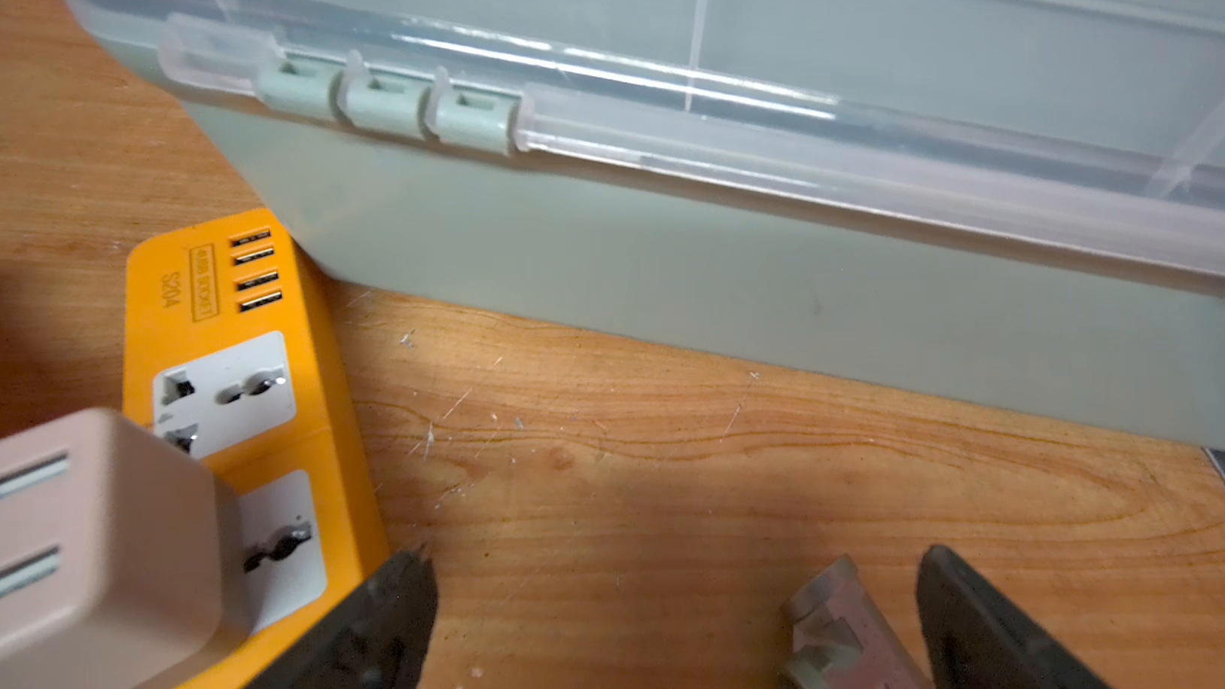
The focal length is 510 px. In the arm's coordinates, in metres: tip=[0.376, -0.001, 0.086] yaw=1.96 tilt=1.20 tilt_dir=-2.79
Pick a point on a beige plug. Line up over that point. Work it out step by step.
Beige plug: at (80, 550)
Spot straight below the gripper: (648, 648)
Error right in the image ≈ -0.101 m
Error up in the image ≈ -0.002 m
Image right, in the arm's axes = (cos(yaw), sin(yaw)) = (cos(1.96), sin(1.96)) = (-0.379, 0.925)
Image up, in the arm's axes = (-sin(yaw), cos(yaw)) = (-0.925, -0.379)
Move = error right × image right + error up × image up = -0.101 × (-0.379, 0.925) + (-0.002) × (-0.925, -0.379) = (0.040, -0.093) m
Goal = tip + move = (0.376, -0.001) + (0.040, -0.093) = (0.416, -0.094) m
Length of the move = √(0.040² + (-0.093)²) = 0.101 m
Lined up to begin with (within 0.02 m)? 0.101 ≥ 0.02, so no
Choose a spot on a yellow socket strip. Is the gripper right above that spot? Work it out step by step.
Yellow socket strip: at (222, 330)
Spot straight below the gripper: (648, 648)
Error right in the image ≈ -0.144 m
Error up in the image ≈ 0.072 m
Image right, in the arm's axes = (cos(yaw), sin(yaw)) = (cos(1.96), sin(1.96)) = (-0.379, 0.925)
Image up, in the arm's axes = (-sin(yaw), cos(yaw)) = (-0.925, -0.379)
Move = error right × image right + error up × image up = -0.144 × (-0.379, 0.925) + 0.072 × (-0.925, -0.379) = (-0.012, -0.160) m
Goal = tip + move = (0.376, -0.001) + (-0.012, -0.160) = (0.364, -0.161) m
Length of the move = √((-0.012)² + (-0.160)²) = 0.160 m
Lined up (within 0.02 m)? 0.160 ≥ 0.02, so no
